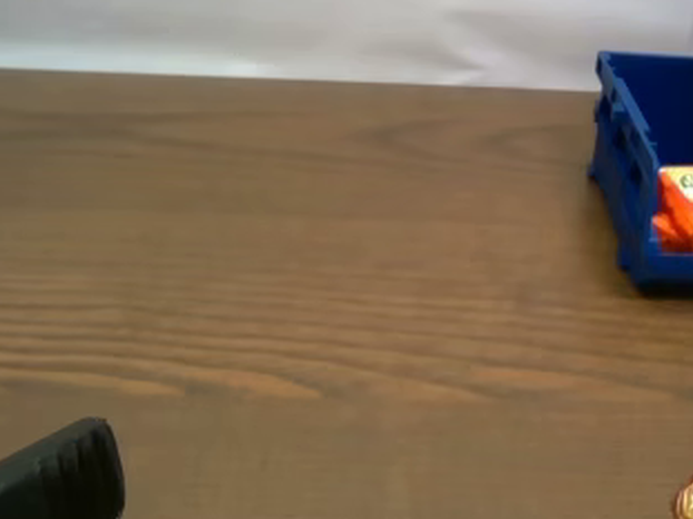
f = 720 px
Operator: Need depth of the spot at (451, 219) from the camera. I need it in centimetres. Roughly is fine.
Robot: It's 44 centimetres away.
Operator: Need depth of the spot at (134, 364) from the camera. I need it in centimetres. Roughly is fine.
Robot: It's 36 centimetres away.
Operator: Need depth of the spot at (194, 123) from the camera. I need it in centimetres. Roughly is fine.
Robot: It's 56 centimetres away.
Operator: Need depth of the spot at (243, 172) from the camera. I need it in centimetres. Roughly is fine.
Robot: It's 50 centimetres away.
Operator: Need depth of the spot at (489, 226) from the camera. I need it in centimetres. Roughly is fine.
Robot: It's 43 centimetres away.
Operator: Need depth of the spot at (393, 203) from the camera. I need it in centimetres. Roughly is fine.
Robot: It's 46 centimetres away.
